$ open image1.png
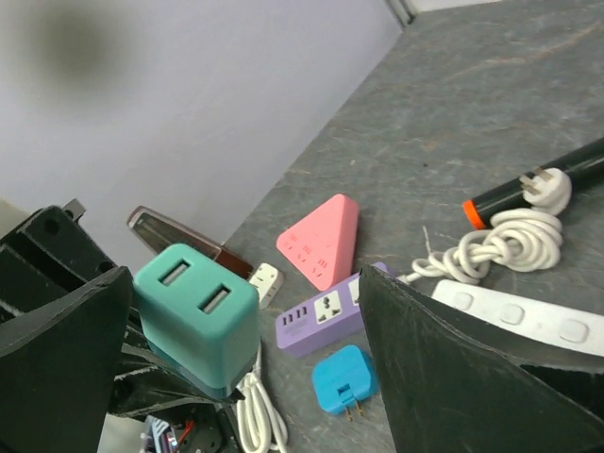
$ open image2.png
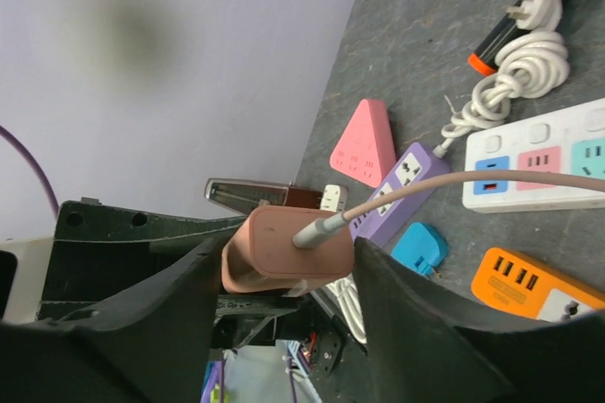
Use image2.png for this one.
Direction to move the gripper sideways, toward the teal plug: right.
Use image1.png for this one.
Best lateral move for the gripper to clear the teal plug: right.
